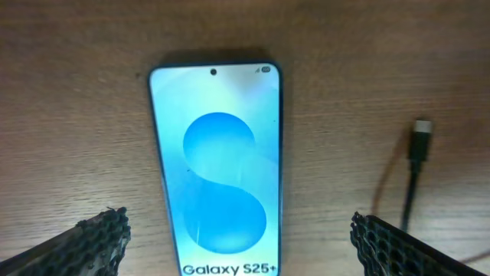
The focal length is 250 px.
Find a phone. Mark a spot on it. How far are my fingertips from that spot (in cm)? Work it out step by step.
Where the fingertips would meet: at (242, 226), depth ~ 9.5 cm
Phone: at (217, 100), depth ~ 13.9 cm
Forward = object depth - fingertip depth = 13.9 - 9.5 = 4.4 cm
Right of the fingertips ~ -1.5 cm
Down from the fingertips ~ -5.5 cm
Straight-line distance = sqrt(forward**2 + right**2 + down**2) = sqrt(4.4**2 + (-1.5)**2 + (-5.5)**2) = 7.2 cm
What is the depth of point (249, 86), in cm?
13.6
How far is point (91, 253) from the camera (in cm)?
7.9
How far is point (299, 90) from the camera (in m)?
0.147
